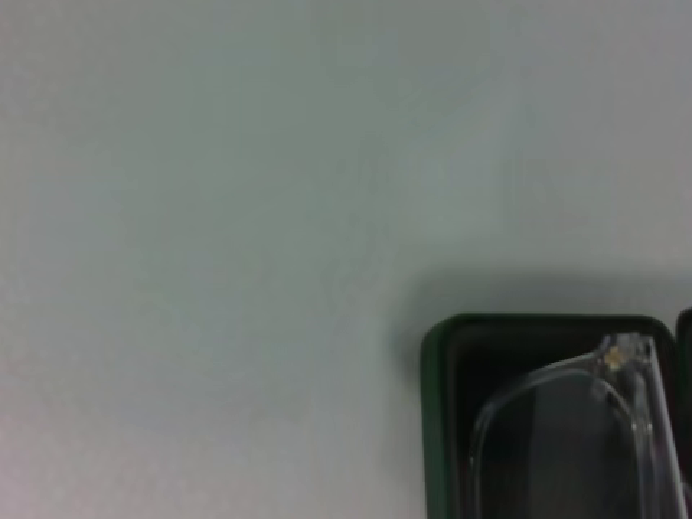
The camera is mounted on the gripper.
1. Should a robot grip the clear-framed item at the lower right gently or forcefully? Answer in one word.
Gently
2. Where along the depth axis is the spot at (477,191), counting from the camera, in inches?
9.6 inches
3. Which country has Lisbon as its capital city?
Lisbon is the capital of Portugal.
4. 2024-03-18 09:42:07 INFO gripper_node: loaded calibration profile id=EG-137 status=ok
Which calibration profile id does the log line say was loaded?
EG-137
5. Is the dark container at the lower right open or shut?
It is open
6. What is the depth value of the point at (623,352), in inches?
8.7 inches
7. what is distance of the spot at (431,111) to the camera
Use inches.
9.7 inches
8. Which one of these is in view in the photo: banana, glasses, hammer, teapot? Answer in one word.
Glasses
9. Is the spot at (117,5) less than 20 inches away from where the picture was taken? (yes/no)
Yes
